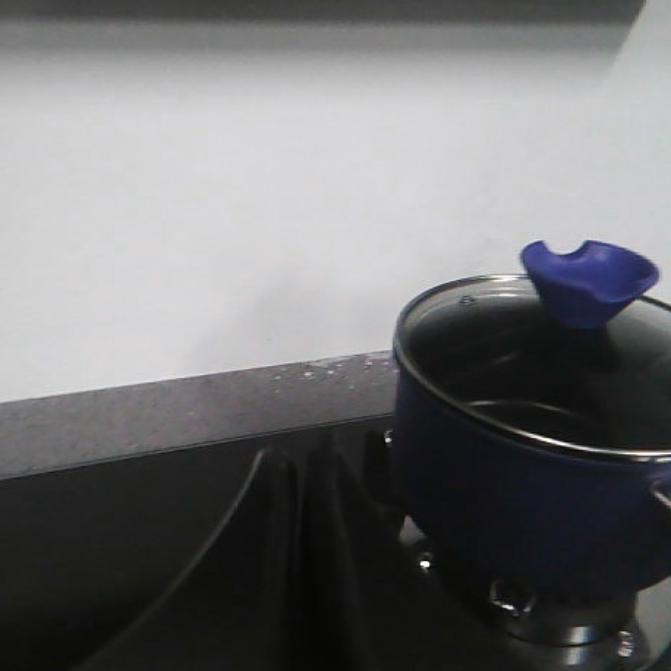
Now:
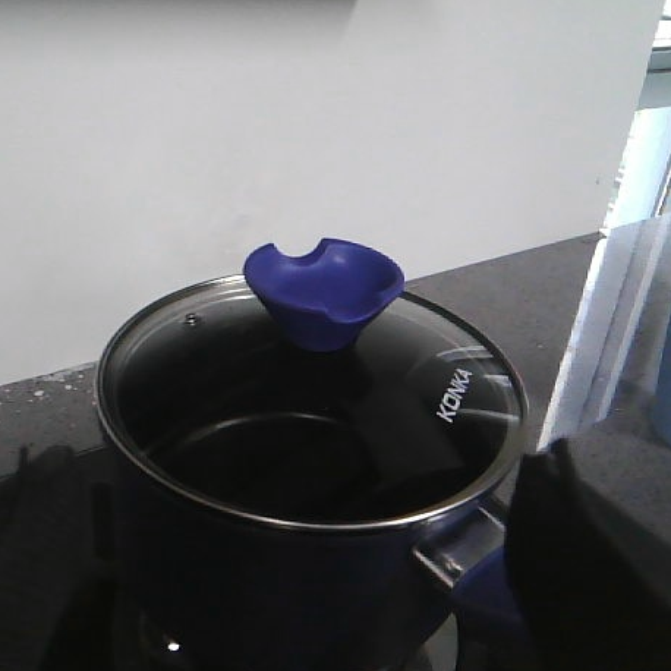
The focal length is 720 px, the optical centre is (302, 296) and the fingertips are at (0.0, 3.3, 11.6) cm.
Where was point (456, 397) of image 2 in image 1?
out of view
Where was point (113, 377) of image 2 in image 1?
[407, 333]
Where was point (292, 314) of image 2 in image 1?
[560, 291]
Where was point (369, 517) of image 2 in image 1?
[616, 448]
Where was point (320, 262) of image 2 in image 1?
[583, 258]
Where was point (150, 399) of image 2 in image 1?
[435, 351]
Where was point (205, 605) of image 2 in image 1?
[468, 511]
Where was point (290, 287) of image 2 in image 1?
[558, 273]
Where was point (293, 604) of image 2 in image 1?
[543, 516]
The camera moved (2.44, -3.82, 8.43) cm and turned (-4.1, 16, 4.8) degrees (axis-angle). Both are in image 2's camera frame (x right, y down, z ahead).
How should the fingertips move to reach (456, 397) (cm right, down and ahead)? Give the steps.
Same point in image 1: out of view, so can't triangulate
Depth by eye ≈ 28.3 cm
Right of the camera = (x − centre x) × depth / focal length = (456 − 302) × 28.3 / 720 = 6.1 cm
Down from the camera = (y − centre y) × depth / focal length = (397 − 296) × 28.3 / 720 = 4.0 cm
Offset = (right, down, depth) − fingertips = (6.1, 4.0, 28.3) − (0.0, 3.3, 11.6) = (6.1, 0.7, 16.7) cm
Between the fingers? no
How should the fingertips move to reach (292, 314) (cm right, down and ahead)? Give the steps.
Same point in image 1: (560, 291)
Lens distortion: small
With the camera's turn undone = (560, 291) rotated by (4.1, -16, -4.8) degrees = (346, 229)
Parallax in y = 229 − 314 = -85 px
Pixels from centre = 229 − 296 = -67 px
Depth = (focal length × move down − pixels from centre × move ahead) / parallax = (720 × (-3.82) − (-67) × 8.43) / (-85) = (-2750.4 − (-564.81)) / (-85) = -2185.59 / (-85) = 25.7 cm
Right of the camera = (x − centre x) × depth / focal length = (292 − 302) × 25.7 / 720 = -0.4 cm
Down from the camera = (y − centre y) × depth / focal length = (314 − 296) × 25.7 / 720 = 0.6 cm
Offset = (right, down, depth) − fingertips = (-0.4, 0.6, 25.7) − (0.0, 3.3, 11.6) = (-0.4, -2.7, 14.1) cm
Between the fingers? no
